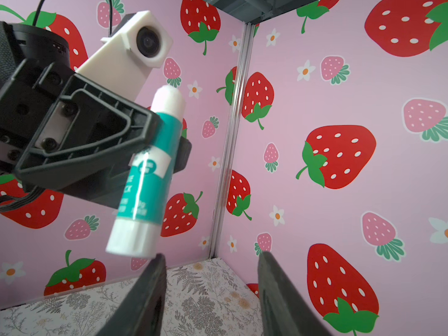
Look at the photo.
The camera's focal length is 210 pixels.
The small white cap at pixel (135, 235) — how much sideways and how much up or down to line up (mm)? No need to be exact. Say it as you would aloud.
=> left: thirty-three millimetres; up: eighteen millimetres
